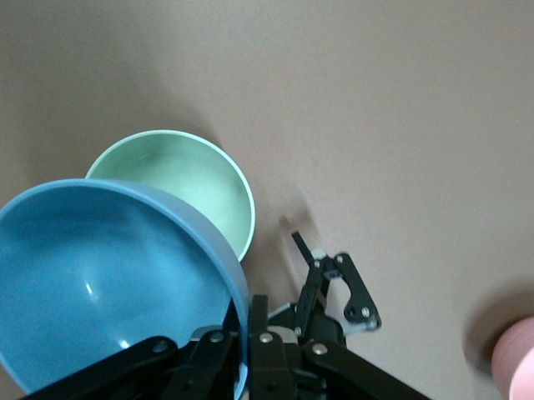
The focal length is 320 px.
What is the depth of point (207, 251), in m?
0.123
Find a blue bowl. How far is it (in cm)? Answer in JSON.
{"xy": [112, 264], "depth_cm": 17.8}
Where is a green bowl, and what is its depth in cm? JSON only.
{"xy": [178, 162], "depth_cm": 28.5}
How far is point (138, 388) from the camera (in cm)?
10.0
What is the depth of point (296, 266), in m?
0.327
